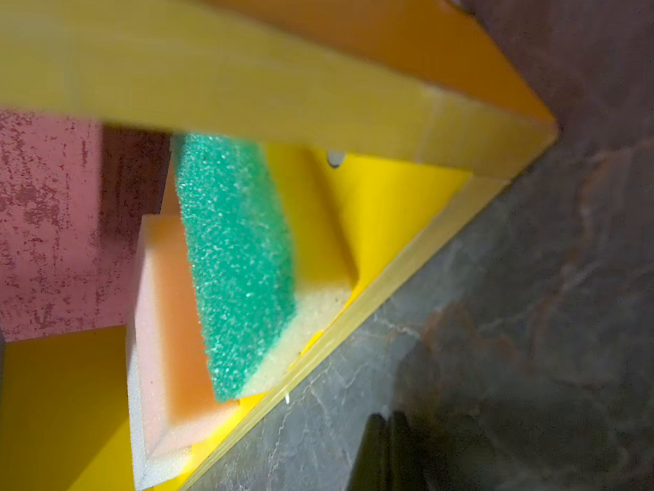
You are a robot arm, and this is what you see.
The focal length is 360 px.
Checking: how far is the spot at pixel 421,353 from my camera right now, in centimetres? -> About 9.0 centimetres from the camera.
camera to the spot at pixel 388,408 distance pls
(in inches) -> The depth is 4.0 inches.
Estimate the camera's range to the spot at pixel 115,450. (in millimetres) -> Depth: 426 millimetres.
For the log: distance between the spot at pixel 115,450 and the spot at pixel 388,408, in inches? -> It's about 16.9 inches.
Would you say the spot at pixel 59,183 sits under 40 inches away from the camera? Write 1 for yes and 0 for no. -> 1
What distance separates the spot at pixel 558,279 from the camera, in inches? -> Somewhere near 2.3 inches.
